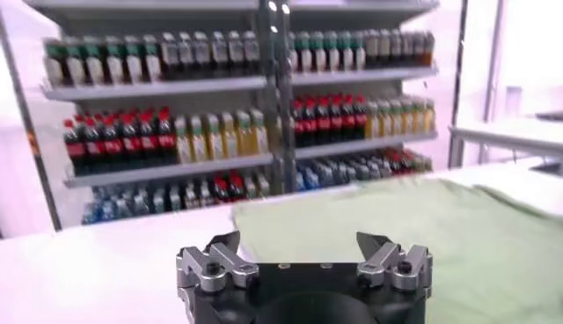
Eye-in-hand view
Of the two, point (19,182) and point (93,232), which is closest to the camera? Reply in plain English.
The nearer to the camera, of point (19,182) and point (93,232), is point (93,232).

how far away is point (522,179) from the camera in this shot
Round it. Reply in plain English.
Point (522,179) is at a depth of 24 inches.

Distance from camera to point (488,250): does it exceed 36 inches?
No

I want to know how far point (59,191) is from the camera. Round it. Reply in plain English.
Relative to the camera, point (59,191) sits at a depth of 50 inches.

